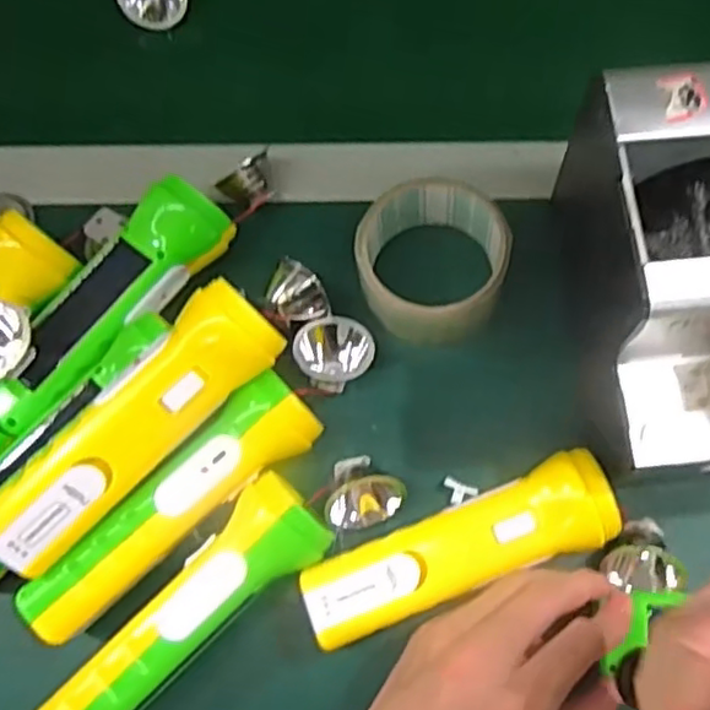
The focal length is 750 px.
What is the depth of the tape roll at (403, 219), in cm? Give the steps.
Endpoints: (432, 179), (432, 345)
Physical span ≈ 9.8 cm
Apparent span = 345 - 179 = 166 px
Distance = focal length * physical span / apparent span = 750 * 9.8 / 166 = 44.3 cm
